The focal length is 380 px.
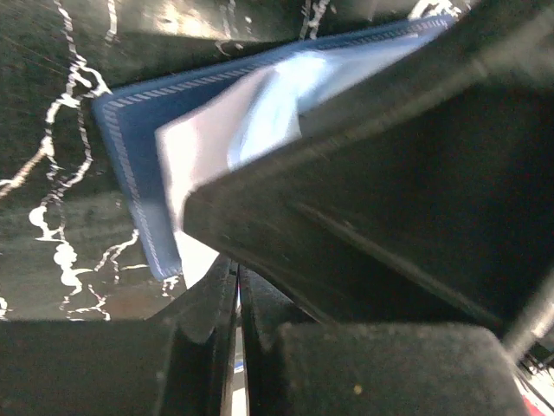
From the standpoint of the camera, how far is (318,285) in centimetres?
9.4

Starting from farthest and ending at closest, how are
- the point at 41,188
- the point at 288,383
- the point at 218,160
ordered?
1. the point at 218,160
2. the point at 41,188
3. the point at 288,383

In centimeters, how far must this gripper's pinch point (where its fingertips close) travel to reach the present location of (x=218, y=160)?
4.5

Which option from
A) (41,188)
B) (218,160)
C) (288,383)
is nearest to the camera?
(288,383)

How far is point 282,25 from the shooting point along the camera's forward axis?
0.142 m

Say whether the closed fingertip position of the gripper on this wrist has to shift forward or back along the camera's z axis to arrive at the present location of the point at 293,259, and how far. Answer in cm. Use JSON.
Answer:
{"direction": "back", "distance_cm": 5.3}

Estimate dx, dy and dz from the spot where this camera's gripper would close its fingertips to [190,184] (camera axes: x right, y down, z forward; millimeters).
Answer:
(-23, -30, 17)

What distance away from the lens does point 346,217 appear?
8.4 cm

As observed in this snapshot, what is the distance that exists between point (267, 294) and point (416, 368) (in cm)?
6.6

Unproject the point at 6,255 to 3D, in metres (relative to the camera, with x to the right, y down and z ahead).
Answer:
(-0.111, 0.019, 0.143)

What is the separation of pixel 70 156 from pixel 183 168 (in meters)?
0.045

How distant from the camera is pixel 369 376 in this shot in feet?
0.102

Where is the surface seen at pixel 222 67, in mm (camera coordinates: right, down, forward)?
(-21, -53, 139)

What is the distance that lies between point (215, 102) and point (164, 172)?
3.7 centimetres

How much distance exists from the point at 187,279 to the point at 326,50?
0.141 metres

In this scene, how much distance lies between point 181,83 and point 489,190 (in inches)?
4.22

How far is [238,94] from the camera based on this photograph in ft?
0.496

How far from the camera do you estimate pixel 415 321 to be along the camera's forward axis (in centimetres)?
8.3

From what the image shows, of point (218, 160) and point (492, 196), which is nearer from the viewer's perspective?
point (492, 196)

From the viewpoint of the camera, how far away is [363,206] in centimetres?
8.2

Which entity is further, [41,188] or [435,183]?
[41,188]

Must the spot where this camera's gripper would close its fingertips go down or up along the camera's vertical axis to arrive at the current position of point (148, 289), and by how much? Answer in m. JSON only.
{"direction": "down", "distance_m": 0.027}

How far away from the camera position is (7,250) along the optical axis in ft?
0.465

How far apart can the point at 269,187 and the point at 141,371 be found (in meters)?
0.064

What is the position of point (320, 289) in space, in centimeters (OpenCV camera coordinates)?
(1.1, 2.0, 9.4)

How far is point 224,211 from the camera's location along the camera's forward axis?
98 mm

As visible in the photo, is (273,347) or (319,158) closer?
(273,347)
